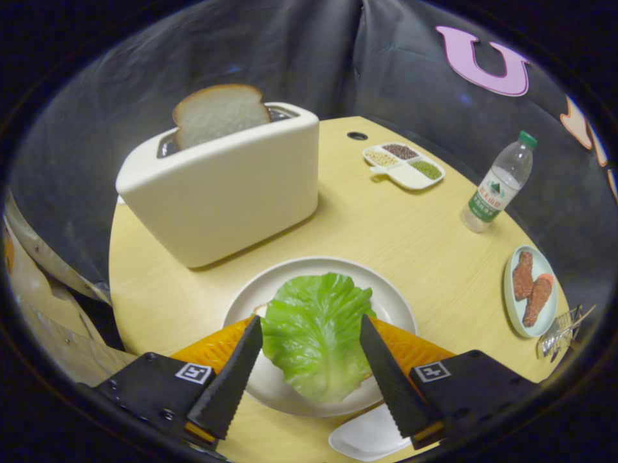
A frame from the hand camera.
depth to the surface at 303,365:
11.9 centimetres
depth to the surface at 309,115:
18.8 centimetres
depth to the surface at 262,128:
16.6 centimetres
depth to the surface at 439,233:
30.0 centimetres
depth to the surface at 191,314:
22.4 centimetres
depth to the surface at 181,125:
14.3 centimetres
